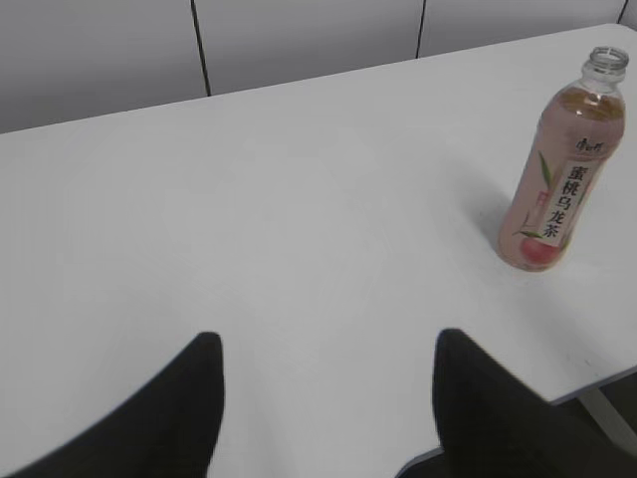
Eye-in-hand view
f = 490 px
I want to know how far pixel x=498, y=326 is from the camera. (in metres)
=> 0.405 m
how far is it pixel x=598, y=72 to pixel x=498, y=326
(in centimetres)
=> 20.5 cm
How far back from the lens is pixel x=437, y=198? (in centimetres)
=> 51.9 cm
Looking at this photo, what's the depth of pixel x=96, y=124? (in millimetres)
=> 623 mm
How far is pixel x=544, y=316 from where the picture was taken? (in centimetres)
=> 41.2 cm
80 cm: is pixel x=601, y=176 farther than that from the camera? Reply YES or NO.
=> NO
